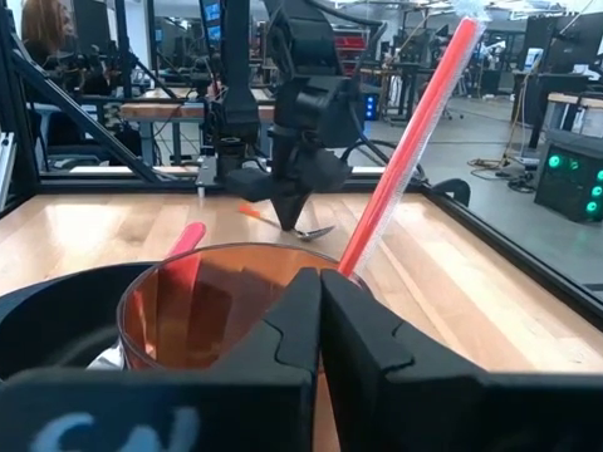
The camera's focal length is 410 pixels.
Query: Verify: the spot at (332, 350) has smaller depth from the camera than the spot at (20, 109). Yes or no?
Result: Yes.
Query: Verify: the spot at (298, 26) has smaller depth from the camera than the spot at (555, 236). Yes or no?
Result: Yes.
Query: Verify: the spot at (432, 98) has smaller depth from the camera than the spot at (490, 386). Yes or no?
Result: No.
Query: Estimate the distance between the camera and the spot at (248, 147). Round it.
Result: 29 inches.
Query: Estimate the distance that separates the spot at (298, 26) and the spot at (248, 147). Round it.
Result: 12 inches.
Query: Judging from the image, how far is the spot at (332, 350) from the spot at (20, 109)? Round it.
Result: 33 inches.
